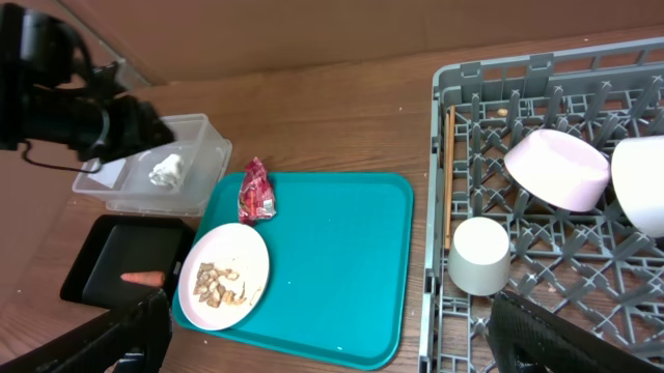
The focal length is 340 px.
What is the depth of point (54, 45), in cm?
33.2
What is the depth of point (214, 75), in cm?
92.9
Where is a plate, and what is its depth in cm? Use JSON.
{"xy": [231, 248], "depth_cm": 62.1}
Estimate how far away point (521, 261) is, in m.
0.452
